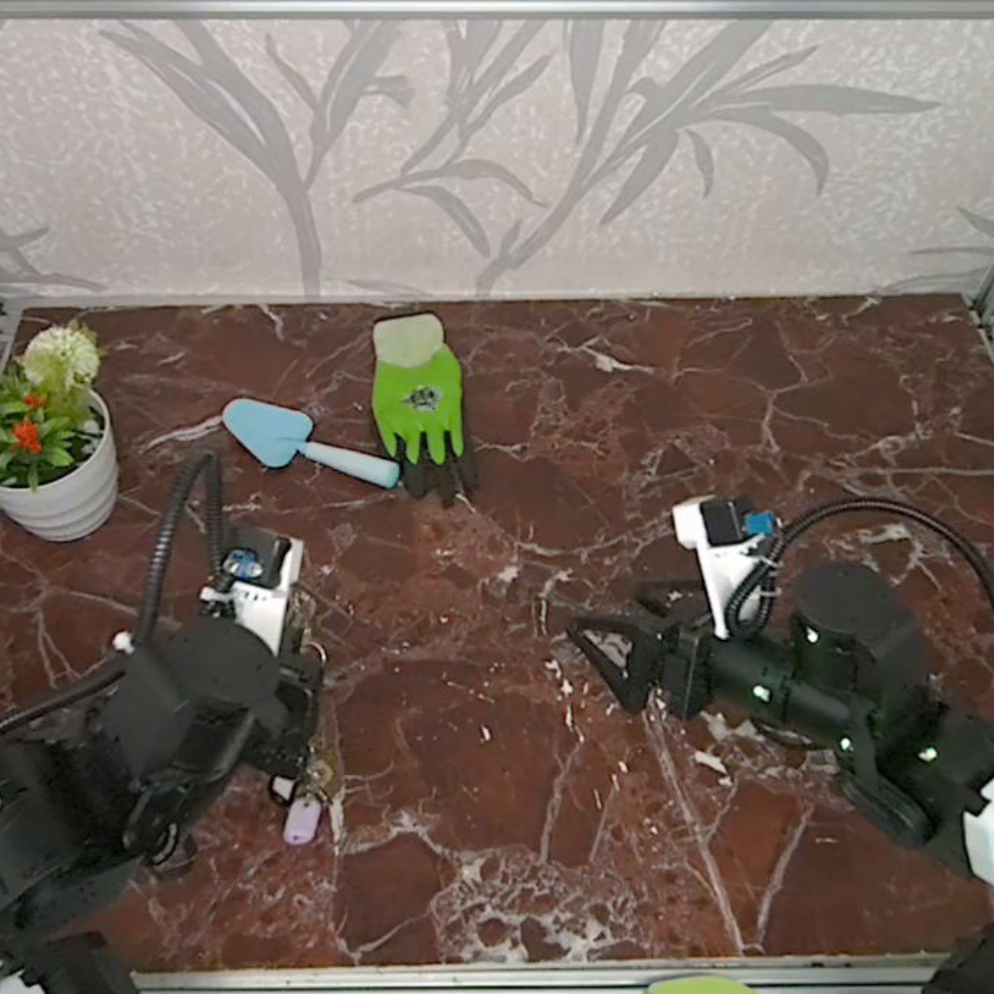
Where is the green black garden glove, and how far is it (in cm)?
(418, 375), 115.5 cm
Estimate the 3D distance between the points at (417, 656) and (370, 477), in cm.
19.2
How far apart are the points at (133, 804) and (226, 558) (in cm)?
13.5
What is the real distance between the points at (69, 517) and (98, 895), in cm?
54.3
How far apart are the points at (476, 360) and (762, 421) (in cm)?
31.4
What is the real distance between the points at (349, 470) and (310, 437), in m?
0.064
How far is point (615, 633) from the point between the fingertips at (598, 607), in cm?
9.1
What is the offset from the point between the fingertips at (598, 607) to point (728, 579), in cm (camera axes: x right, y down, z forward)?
7.7, -3.2, -7.1
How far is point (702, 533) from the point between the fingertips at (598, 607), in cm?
11.3
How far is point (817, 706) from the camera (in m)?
0.661
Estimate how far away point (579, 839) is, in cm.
85.3
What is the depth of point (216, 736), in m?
0.507
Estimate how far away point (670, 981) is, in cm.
79.1
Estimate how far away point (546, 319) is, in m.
1.221
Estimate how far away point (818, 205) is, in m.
1.179
